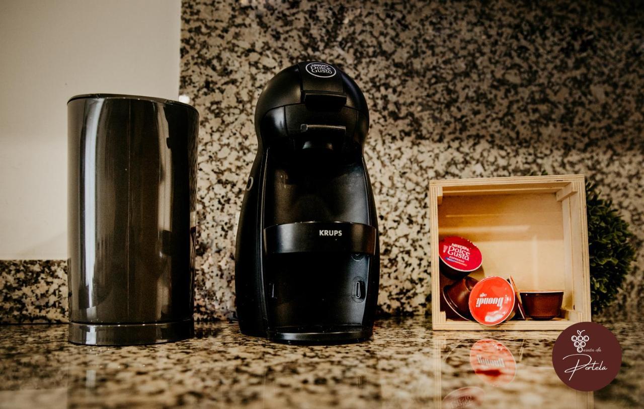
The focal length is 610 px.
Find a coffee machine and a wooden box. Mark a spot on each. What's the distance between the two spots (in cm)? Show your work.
Coffee machine: pixel (308, 214), depth ≈ 62.9 cm
Wooden box: pixel (517, 240), depth ≈ 73.6 cm
Difference in the image plane ≈ 25.0 cm
Depth difference = 73.6 − 62.9 = 10.7 cm
Distance = √(difference in the image plane² + depth difference²) = √(25.0² + 10.7²) = 27.2 cm
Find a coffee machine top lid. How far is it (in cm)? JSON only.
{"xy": [312, 110], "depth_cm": 58.4}
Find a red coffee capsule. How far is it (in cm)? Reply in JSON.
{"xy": [492, 301], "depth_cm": 66.3}
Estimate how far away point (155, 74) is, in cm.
78.4
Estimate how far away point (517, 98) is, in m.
0.85
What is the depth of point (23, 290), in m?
0.73
